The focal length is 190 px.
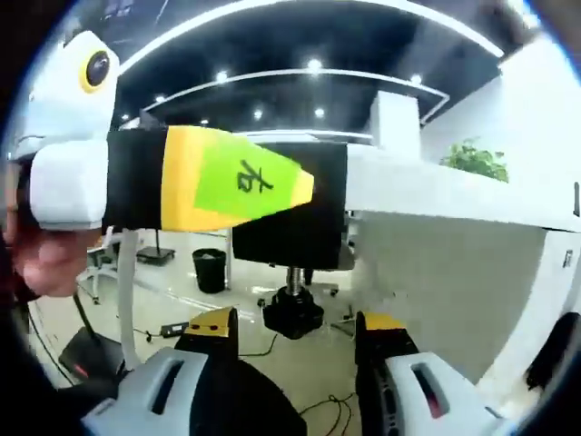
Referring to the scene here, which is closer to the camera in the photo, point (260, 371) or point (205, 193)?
point (205, 193)

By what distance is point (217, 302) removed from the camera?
1133 millimetres

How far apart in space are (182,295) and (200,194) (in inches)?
57.00

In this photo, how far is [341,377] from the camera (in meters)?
0.595

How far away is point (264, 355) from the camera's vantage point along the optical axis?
0.724 metres

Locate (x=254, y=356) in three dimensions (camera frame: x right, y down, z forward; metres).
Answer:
(-0.207, 0.647, 0.710)

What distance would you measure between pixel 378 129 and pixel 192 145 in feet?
11.124

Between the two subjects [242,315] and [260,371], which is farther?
[242,315]

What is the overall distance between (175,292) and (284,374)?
3.307ft

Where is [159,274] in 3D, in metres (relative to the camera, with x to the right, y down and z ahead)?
(-1.244, 0.502, 1.323)

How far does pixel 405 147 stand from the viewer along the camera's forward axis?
262.8 cm

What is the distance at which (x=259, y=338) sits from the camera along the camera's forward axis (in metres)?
0.841

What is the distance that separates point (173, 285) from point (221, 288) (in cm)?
41.4

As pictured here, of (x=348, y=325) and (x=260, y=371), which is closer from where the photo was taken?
(x=260, y=371)

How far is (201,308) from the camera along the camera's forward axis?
1.020 metres

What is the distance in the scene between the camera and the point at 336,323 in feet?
3.272

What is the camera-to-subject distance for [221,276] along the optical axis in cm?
128.9
